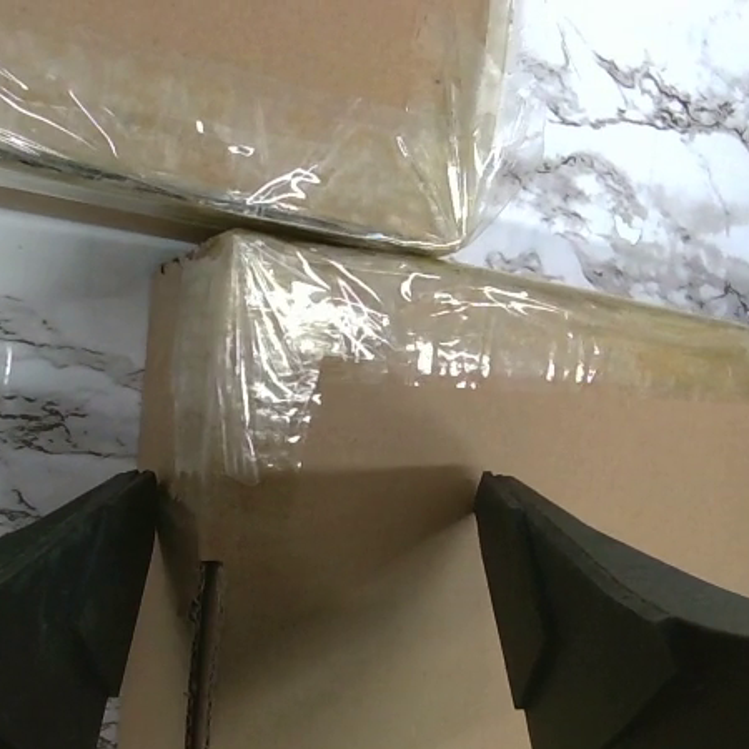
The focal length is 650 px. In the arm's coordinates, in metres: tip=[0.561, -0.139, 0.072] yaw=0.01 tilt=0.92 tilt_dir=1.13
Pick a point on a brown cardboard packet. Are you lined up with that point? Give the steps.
Brown cardboard packet: pixel (362, 686)
Where the gripper would land if it went straight down: (317, 490)
Gap right in the image ≈ 0.004 m
Gap up in the image ≈ -0.041 m
Image right, in the arm's axes = (cos(yaw), sin(yaw)) = (cos(0.01), sin(0.01)) = (1.000, 0.010)
Image up, in the arm's axes = (-sin(yaw), cos(yaw)) = (-0.010, 1.000)
Move = gap right × image right + gap up × image up = 0.004 × (1.000, 0.010) + (-0.041) × (-0.010, 1.000) = (0.004, -0.041) m
New position = tip + move = (0.561, -0.139) + (0.004, -0.041) = (0.565, -0.180) m
Distance to move = √(0.004² + (-0.041)²) = 0.041 m
Lined up (within 0.02 m)? 0.041 ≥ 0.02, so no
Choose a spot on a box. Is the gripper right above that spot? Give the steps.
Box: pixel (325, 431)
Where the gripper would land if it went straight down: (317, 490)
Gap right in the image ≈ -0.006 m
Gap up in the image ≈ 0.016 m
Image right, in the arm's axes = (cos(yaw), sin(yaw)) = (cos(0.01), sin(0.01)) = (1.000, 0.010)
Image up, in the arm's axes = (-sin(yaw), cos(yaw)) = (-0.010, 1.000)
Move = gap right × image right + gap up × image up = -0.006 × (1.000, 0.010) + 0.016 × (-0.010, 1.000) = (-0.006, 0.016) m
New position = tip + move = (0.561, -0.139) + (-0.006, 0.016) = (0.555, -0.123) m
Distance to move = √((-0.006)² + 0.016²) = 0.017 m
Lined up (within 0.02 m)? 0.017 < 0.02, so yes
